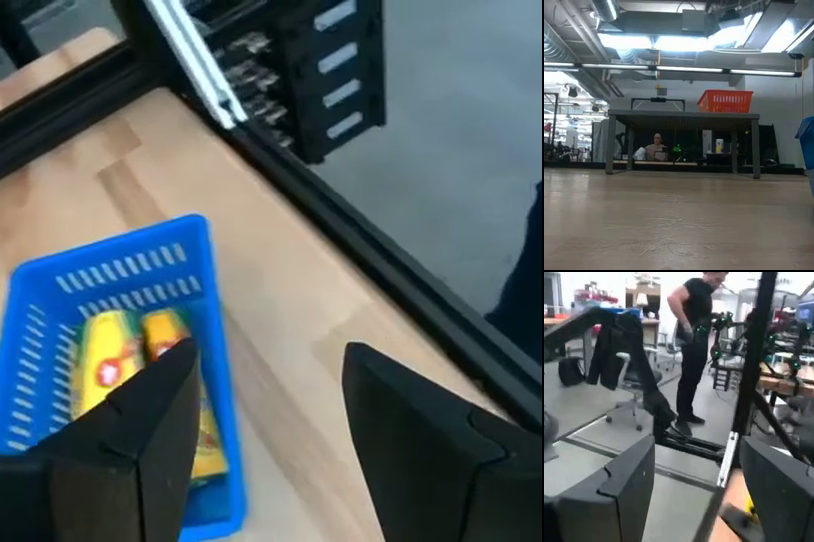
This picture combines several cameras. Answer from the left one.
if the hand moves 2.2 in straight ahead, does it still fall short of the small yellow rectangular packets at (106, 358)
yes
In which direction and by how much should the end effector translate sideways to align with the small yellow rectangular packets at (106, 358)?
Maybe 6.9 cm to the left.
